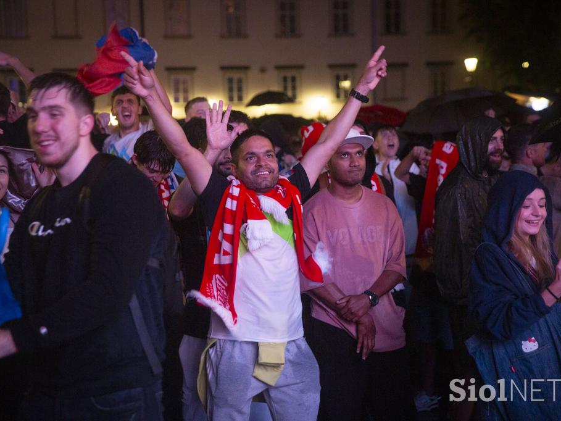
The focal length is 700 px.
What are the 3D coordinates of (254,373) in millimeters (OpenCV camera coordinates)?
(-139, 872, 3750)

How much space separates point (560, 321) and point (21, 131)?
13.3 ft

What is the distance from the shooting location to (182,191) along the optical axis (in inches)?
169

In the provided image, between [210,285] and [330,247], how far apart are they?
118cm

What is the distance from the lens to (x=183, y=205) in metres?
4.33

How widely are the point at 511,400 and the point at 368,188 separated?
6.71 feet

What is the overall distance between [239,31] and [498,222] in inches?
1266

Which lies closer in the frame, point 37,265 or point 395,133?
point 37,265

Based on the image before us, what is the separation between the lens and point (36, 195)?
2962 mm

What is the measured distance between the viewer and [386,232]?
487 cm

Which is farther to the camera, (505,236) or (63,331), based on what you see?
(505,236)

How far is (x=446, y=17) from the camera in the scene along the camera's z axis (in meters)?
35.3

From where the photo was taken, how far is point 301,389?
3871 mm

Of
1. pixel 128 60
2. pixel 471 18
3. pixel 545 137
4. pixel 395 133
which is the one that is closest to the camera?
pixel 128 60

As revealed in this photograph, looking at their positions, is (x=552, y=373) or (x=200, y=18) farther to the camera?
(x=200, y=18)

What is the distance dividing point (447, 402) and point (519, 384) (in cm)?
223

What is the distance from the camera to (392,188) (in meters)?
6.76

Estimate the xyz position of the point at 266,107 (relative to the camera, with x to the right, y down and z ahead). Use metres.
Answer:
(-0.60, -4.54, 30.73)

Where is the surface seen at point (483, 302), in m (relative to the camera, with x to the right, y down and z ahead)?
(1.14, 0.52, 3.95)

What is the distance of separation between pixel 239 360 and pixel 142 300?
3.66 feet

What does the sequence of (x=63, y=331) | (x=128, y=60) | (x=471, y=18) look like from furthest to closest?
(x=471, y=18)
(x=128, y=60)
(x=63, y=331)

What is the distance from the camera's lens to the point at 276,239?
393 cm

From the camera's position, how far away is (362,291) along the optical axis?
4.76 metres
